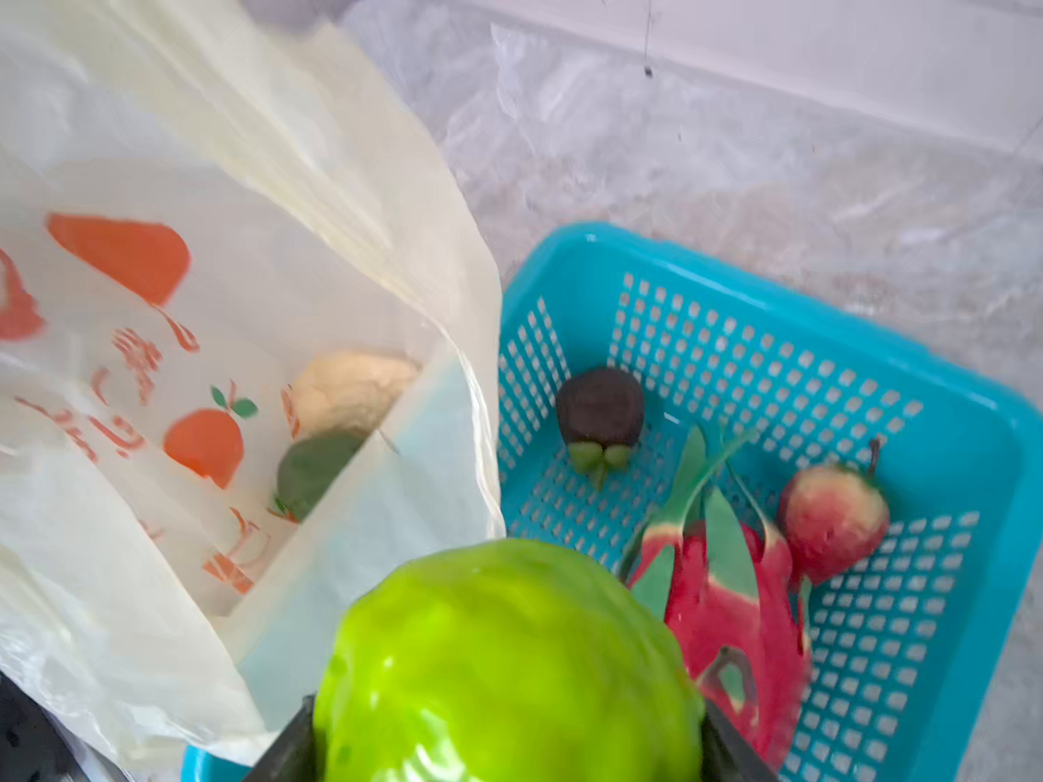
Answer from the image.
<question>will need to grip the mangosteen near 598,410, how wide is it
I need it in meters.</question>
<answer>0.055 meters</answer>
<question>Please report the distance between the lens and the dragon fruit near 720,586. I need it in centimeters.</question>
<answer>21.2 centimeters</answer>
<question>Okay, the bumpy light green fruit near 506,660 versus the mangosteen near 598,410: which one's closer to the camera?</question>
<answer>The bumpy light green fruit</answer>
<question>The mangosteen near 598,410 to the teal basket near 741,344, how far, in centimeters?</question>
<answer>8.8 centimeters</answer>
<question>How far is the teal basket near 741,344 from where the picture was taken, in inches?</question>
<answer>10.4 inches</answer>
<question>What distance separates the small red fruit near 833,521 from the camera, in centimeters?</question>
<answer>25.0 centimeters</answer>
